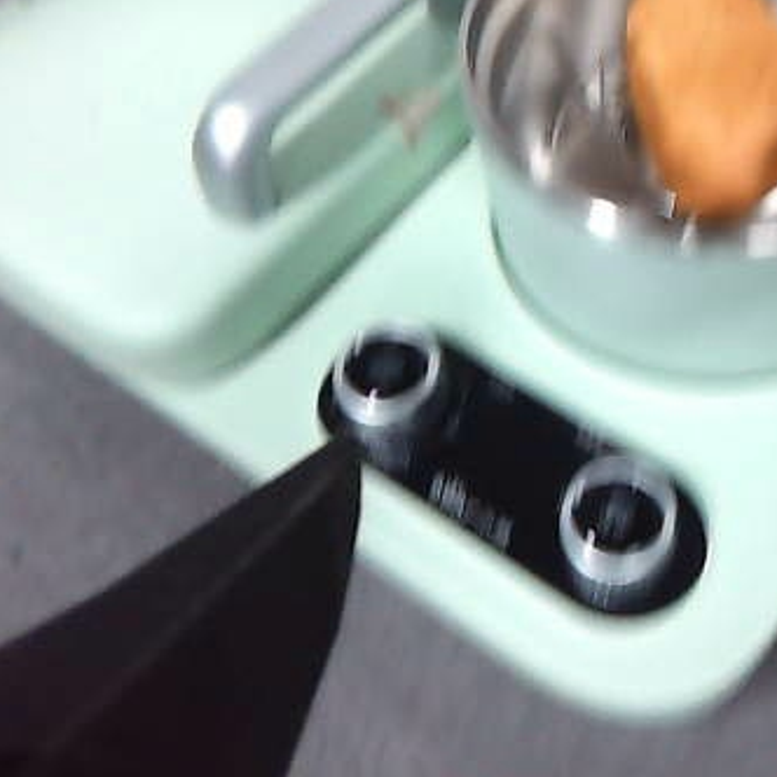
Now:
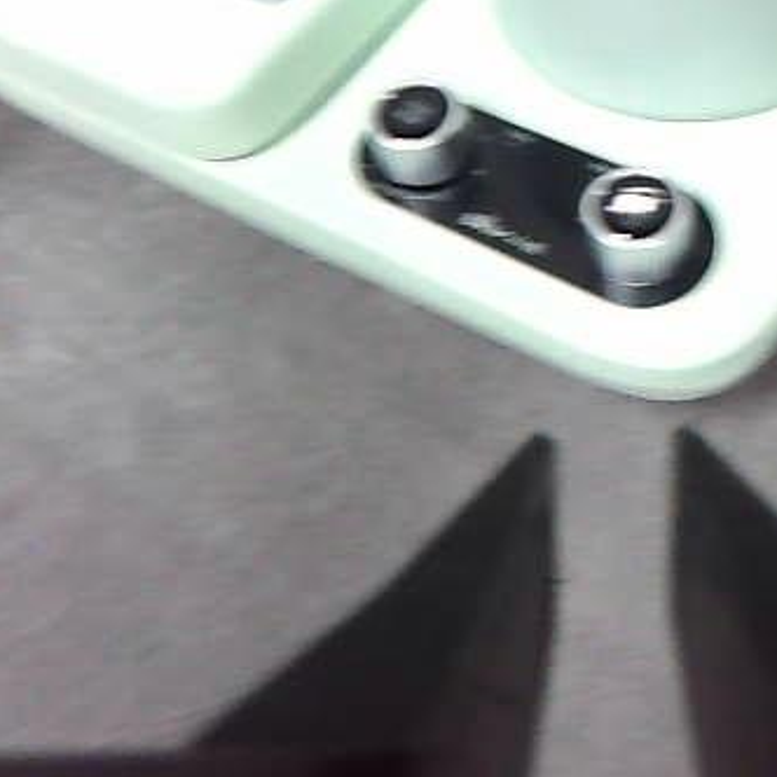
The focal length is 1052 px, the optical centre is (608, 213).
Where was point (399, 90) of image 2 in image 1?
[371, 341]
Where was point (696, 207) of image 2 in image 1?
[687, 511]
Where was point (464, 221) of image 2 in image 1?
[429, 488]
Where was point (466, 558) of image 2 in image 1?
on the gripper
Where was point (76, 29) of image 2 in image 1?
[29, 229]
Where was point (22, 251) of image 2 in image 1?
out of view
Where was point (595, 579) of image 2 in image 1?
out of view
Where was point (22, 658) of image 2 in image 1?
out of view
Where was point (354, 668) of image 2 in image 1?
on the gripper
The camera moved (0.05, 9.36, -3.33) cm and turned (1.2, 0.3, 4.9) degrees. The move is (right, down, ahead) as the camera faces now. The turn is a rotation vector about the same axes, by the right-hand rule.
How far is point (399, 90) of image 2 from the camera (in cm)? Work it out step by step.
In image 1: (371, 341)
Lens distortion: small
Without the rotation = (371, 341) rotated by (-1.2, -0.3, -4.9) degrees = (377, 384)
Parallax in y = 384 - 90 = 294 px
Pixels from centre = 384 - 213 = 171 px
Depth = (focal length * move down - pixels from centre * move ahead) / parallax = (1052 * 9.36 - 171 * (-3.33)) / 294 = (9846.72 - (-569.43)) / 294 = 10416.15 / 294 = 35.4 cm
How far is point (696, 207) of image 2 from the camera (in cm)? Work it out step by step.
In image 1: (687, 511)
Lens distortion: small
Without the rotation = (687, 511) rotated by (-1.2, -0.3, -4.9) degrees = (708, 527)
Parallax in y = 527 - 207 = 320 px
Pixels from centre = 527 - 213 = 314 px
Depth = (focal length * move down - pixels from centre * move ahead) / parallax = (1052 * 9.36 - 314 * (-3.33)) / 320 = (9846.72 - (-1045.62)) / 320 = 10892.34 / 320 = 34.0 cm
